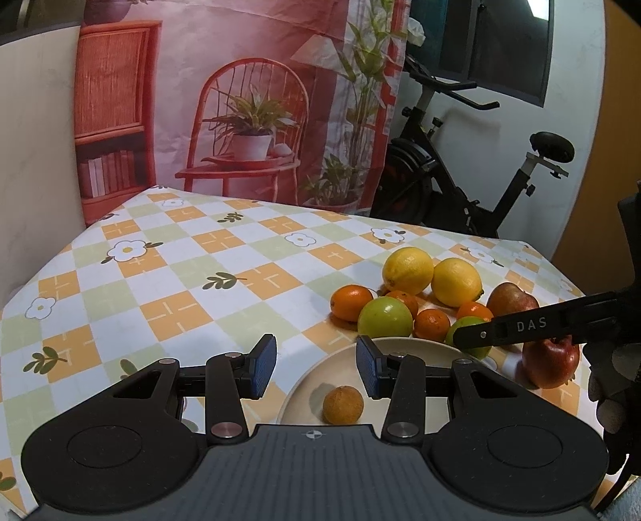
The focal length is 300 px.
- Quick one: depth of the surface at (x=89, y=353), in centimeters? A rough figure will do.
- Roughly 20 centimeters
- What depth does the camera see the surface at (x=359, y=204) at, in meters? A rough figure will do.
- Roughly 1.39 meters
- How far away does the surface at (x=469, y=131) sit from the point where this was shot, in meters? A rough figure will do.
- Roughly 1.31 meters
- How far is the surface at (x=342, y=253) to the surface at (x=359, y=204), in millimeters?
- Roughly 1044 millimeters
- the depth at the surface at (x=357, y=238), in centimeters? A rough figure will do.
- Roughly 46 centimeters
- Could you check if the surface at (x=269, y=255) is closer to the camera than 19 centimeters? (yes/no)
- No
